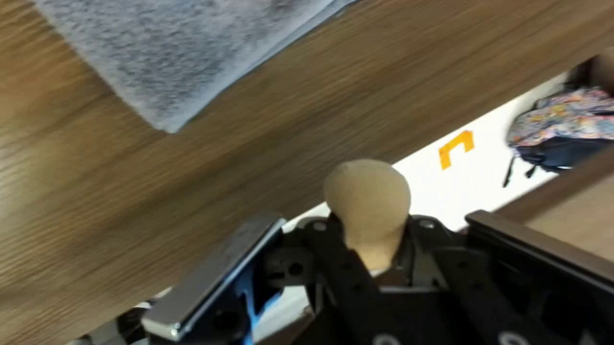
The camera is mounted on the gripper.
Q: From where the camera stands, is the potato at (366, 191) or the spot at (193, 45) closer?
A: potato at (366, 191)
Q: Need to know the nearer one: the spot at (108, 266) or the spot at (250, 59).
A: spot at (250, 59)
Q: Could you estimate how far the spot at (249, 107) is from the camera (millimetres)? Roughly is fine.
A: 217
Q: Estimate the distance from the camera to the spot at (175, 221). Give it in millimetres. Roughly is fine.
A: 242
